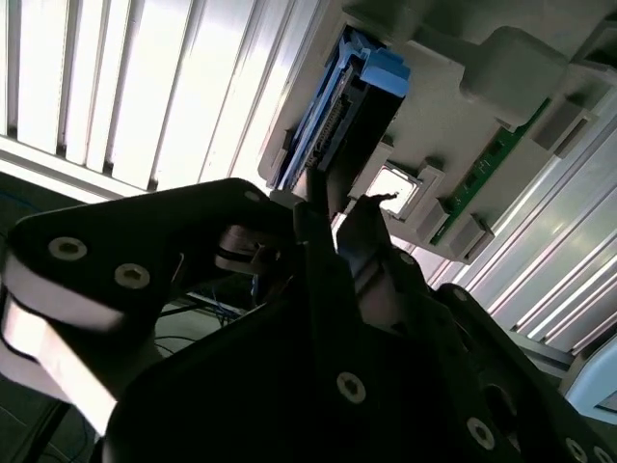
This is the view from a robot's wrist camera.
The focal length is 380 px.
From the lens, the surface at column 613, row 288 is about 37.2 cm away.
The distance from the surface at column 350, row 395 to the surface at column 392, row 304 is 4.2 cm.
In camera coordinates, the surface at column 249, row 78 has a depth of 28.2 cm.
